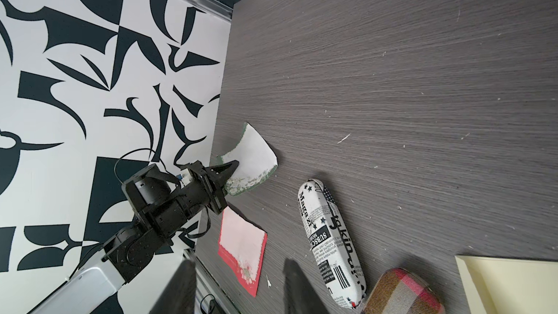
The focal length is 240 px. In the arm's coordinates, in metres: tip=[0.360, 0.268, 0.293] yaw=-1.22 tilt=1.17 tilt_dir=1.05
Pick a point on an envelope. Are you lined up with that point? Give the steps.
Envelope: pixel (528, 296)
Spot straight below the gripper: (478, 242)
Error right in the picture ~ 0.023 m
Error up in the picture ~ -0.038 m
Picture right, in the arm's axes = (cos(yaw), sin(yaw)) = (cos(-1.22), sin(-1.22)) = (0.344, -0.939)
Picture up, in the arm's axes = (-sin(yaw), cos(yaw)) = (0.939, 0.344)
Move = error right * picture right + error up * picture up = 0.023 * (0.344, -0.939) + (-0.038) * (0.939, 0.344) = (-0.028, -0.035) m
Target = tip + move = (0.360, 0.268) + (-0.028, -0.035) = (0.332, 0.233) m
Length of the move = sqrt((-0.028)**2 + (-0.035)**2) = 0.045 m
Lined up (within 0.02 m)? 0.045 >= 0.02, so no
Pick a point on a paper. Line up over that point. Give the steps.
Paper: pixel (252, 152)
Spot straight below the gripper: (478, 242)
Error right in the picture ~ -0.335 m
Error up in the picture ~ 0.148 m
Picture right, in the arm's axes = (cos(yaw), sin(yaw)) = (cos(-1.22), sin(-1.22)) = (0.344, -0.939)
Picture up, in the arm's axes = (-sin(yaw), cos(yaw)) = (0.939, 0.344)
Move = error right * picture right + error up * picture up = -0.335 * (0.344, -0.939) + 0.148 * (0.939, 0.344) = (0.024, 0.365) m
Target = tip + move = (0.360, 0.268) + (0.024, 0.365) = (0.384, 0.633) m
Length of the move = sqrt(0.024**2 + 0.365**2) = 0.366 m
Lined up already (within 0.02 m)? 0.366 >= 0.02, so no
